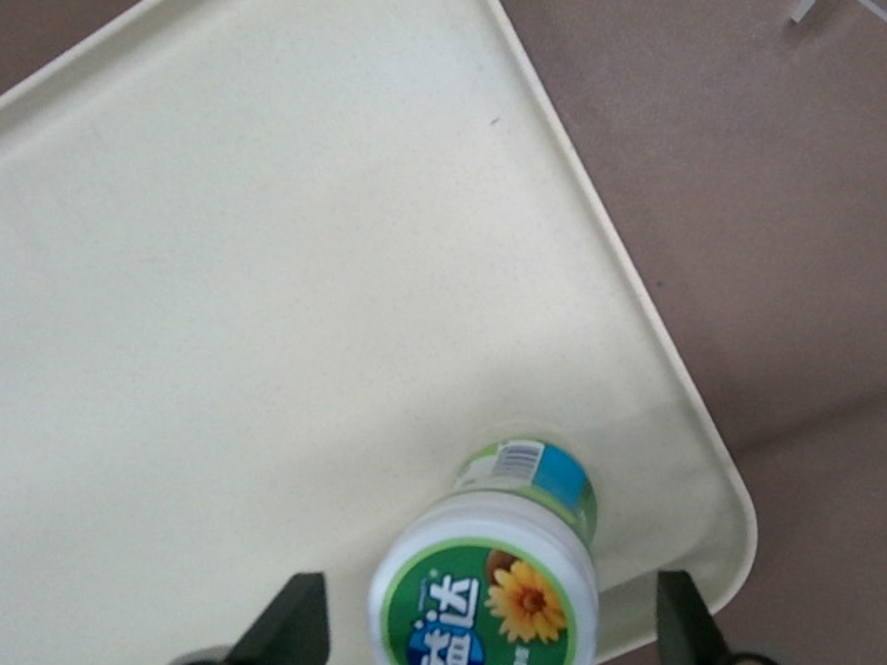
**where's the tray at (314, 259) from the tool tip, lateral vertical and depth**
Reaching the tray at (314, 259) means the fingers travel 6.8 cm to the left, 8.0 cm up and 7.8 cm forward.

